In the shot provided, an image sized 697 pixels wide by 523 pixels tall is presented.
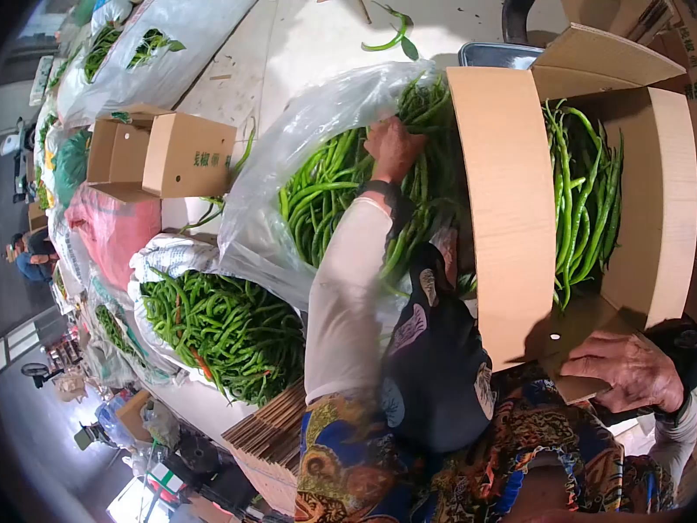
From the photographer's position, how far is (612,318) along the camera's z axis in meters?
0.254

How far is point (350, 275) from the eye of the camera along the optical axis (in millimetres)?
306

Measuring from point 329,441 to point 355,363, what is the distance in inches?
3.02

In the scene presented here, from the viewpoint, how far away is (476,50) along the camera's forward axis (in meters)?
0.343

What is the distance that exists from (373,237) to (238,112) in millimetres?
602

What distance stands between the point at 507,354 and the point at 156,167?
72.3 centimetres

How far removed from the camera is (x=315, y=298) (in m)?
0.294

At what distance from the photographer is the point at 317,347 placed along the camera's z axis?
0.257 m

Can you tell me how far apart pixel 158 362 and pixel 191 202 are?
26.36 inches

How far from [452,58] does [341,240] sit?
0.503 m

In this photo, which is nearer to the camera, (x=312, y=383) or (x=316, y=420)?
(x=316, y=420)

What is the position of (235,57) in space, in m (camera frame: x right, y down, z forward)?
(-0.356, -0.598, 0.573)

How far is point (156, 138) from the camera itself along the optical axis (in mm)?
447

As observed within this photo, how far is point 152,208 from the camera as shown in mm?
732

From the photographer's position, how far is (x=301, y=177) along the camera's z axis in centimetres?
56.4

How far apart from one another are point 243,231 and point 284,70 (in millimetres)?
430

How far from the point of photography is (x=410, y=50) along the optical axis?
0.453 m

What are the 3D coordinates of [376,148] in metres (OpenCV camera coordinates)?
(0.046, -0.192, 0.424)

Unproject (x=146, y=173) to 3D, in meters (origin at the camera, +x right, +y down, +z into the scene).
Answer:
(-0.485, -0.195, 0.474)
